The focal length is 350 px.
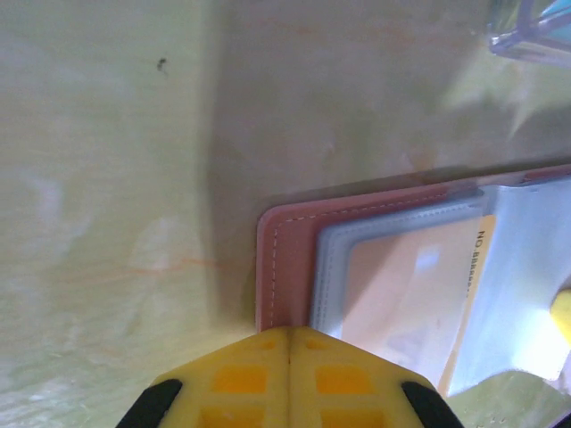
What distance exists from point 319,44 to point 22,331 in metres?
0.078

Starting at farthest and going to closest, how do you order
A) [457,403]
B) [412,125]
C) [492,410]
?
[492,410] > [457,403] > [412,125]

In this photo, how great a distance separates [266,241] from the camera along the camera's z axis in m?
0.080

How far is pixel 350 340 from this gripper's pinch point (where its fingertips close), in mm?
18

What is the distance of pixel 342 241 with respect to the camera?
8.4 cm

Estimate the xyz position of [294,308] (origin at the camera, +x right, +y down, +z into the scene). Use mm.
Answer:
(2, 24, 89)

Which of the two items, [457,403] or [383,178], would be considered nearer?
[383,178]

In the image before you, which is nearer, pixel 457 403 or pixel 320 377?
pixel 320 377

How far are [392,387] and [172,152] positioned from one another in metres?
0.058

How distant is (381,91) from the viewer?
0.082 metres

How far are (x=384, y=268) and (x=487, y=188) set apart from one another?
0.047 metres

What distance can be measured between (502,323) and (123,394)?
0.452 feet

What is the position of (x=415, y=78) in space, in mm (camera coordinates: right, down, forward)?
(32, -33, 86)

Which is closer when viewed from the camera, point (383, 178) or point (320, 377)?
point (320, 377)

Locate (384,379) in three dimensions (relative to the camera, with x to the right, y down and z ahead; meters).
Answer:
(0.018, 0.031, 0.065)

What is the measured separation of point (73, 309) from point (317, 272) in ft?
0.172

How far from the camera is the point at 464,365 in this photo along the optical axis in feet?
0.456

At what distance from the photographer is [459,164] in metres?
0.108

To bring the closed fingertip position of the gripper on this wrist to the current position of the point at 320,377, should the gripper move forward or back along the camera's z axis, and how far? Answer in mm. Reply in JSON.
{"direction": "back", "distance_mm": 26}

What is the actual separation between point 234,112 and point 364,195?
0.041 m

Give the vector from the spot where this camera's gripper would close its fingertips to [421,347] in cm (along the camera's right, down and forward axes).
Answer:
(4.2, 1.3, 1.6)

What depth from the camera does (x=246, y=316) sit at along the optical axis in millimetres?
88

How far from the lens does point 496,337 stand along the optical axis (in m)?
0.142

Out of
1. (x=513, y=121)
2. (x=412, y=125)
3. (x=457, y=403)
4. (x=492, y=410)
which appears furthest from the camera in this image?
(x=492, y=410)

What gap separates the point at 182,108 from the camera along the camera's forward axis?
0.062m

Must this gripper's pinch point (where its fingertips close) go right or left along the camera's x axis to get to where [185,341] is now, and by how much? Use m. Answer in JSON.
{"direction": "left", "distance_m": 0.024}

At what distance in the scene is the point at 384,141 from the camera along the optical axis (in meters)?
0.088
